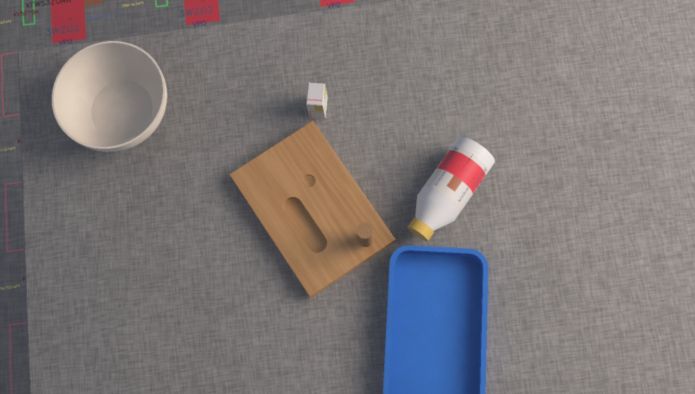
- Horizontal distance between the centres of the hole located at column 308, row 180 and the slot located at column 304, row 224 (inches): 2.2
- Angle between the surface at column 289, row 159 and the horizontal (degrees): 0
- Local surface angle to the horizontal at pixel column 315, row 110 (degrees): 90
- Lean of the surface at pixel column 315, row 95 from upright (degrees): 90
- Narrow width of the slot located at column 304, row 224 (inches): 1.0
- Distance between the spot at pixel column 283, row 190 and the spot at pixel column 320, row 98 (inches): 4.8
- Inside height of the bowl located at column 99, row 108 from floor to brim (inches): 2.2
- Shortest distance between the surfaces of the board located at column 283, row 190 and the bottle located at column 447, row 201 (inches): 0.8
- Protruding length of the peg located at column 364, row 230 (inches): 2.1
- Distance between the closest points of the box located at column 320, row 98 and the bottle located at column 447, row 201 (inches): 6.2
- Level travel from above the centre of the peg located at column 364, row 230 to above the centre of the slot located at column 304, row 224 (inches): 3.1
